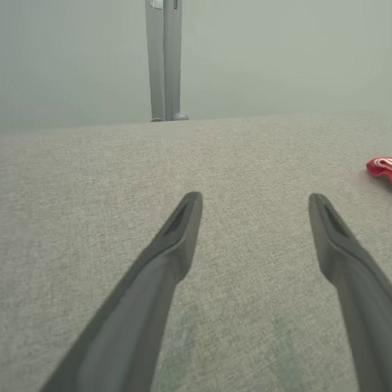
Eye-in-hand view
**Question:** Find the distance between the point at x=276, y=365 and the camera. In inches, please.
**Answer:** about 4.9 in

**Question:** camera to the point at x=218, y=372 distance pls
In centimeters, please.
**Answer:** about 12.2 cm

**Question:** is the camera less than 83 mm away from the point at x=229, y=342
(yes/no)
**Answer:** no

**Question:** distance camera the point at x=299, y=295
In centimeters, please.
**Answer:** about 15.0 cm

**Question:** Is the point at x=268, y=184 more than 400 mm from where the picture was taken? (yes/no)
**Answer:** no

